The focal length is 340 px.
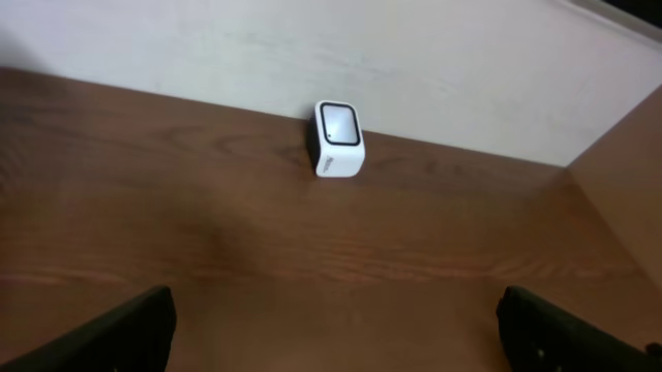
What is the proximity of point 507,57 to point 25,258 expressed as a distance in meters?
0.811

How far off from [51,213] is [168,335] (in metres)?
0.441

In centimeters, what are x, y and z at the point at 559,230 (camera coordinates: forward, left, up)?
(77.4, -52.4, -10.3)

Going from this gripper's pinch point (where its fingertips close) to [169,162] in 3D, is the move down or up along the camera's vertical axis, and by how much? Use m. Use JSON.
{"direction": "up", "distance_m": 0.071}

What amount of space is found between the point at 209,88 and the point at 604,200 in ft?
3.312

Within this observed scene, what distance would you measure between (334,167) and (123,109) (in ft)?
1.194

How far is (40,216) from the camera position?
0.405 metres

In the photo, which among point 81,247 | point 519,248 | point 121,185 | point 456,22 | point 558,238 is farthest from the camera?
point 558,238

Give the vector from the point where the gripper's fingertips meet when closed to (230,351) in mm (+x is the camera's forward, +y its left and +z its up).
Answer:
(294, 119, -159)

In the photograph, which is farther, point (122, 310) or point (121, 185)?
point (121, 185)

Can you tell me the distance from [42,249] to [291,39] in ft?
1.467

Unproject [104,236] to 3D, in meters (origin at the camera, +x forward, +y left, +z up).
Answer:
(0.418, 0.287, -0.062)

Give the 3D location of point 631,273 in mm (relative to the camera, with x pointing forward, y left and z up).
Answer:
(772, -693, -202)

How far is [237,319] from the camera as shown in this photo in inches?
16.28

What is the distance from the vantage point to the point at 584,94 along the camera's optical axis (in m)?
0.763

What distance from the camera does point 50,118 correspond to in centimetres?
49.2

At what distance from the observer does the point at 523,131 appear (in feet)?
2.725

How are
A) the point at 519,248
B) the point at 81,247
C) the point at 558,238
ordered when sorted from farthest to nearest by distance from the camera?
the point at 558,238
the point at 519,248
the point at 81,247

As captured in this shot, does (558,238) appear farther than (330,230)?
Yes

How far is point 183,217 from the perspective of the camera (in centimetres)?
47.1

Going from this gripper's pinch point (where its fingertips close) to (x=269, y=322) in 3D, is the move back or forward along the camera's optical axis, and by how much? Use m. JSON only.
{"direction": "forward", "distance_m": 0.329}

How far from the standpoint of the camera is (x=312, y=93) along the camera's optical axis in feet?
2.119

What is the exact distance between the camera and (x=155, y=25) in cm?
50.3

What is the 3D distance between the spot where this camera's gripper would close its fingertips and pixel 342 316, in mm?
397

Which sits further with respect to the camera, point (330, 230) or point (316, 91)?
point (316, 91)

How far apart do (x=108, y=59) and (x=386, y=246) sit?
0.545 m

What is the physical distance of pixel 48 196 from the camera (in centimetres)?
42.3
